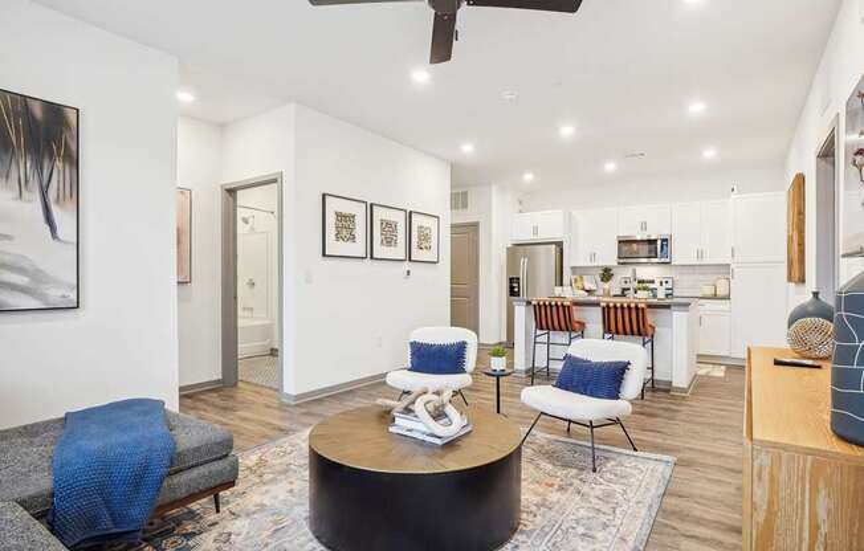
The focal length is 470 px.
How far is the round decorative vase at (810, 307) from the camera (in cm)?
243.9
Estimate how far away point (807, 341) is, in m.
2.344
